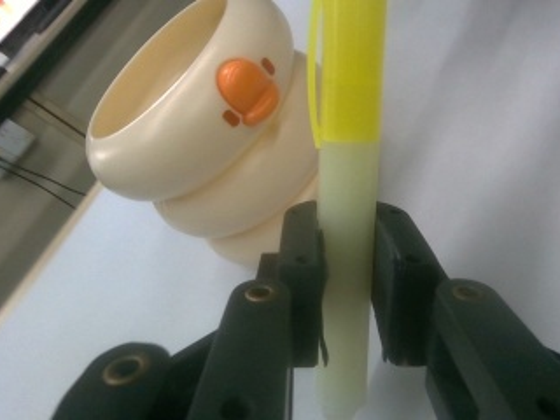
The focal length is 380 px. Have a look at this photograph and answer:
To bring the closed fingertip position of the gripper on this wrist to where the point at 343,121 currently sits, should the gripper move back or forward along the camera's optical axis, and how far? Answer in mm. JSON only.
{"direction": "back", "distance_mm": 28}

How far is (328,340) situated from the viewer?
3.84 inches

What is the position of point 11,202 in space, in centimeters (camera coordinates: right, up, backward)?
(-85.6, 2.5, -127.0)

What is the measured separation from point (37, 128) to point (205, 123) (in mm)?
1432

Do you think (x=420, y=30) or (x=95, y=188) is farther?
(x=95, y=188)

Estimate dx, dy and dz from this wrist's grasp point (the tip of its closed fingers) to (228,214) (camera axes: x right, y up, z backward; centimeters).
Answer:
(-3.8, 0.6, -4.3)

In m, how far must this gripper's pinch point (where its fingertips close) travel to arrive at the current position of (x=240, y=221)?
0.058

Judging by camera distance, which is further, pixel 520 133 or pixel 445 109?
pixel 445 109

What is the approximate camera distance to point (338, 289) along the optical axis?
0.095 meters

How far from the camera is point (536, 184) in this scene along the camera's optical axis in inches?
5.37

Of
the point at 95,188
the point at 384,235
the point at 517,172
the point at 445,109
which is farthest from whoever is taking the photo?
the point at 95,188

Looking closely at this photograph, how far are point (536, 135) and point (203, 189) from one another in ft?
0.444

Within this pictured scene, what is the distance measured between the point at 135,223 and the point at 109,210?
6.2cm

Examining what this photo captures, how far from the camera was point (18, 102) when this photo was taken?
94.2cm

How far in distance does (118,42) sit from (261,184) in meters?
1.544

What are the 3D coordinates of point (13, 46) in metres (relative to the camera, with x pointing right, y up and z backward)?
(-1.053, 0.648, -1.573)

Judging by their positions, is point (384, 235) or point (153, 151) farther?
point (153, 151)

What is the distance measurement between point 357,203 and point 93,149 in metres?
0.111

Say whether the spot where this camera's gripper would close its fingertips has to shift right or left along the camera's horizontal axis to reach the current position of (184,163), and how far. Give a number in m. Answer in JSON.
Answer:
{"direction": "left", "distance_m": 0.050}

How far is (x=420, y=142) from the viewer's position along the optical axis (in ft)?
0.596

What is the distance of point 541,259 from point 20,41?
77.44 inches

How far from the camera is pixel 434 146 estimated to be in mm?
175

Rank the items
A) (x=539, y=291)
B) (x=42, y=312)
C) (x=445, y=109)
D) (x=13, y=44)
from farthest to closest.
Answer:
(x=13, y=44) → (x=42, y=312) → (x=445, y=109) → (x=539, y=291)

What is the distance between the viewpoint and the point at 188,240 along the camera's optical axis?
0.262 metres

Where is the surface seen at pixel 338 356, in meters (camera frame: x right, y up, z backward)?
(0.015, -0.038, -0.098)

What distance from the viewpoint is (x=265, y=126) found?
0.460ft

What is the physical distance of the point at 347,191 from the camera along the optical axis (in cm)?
8.9
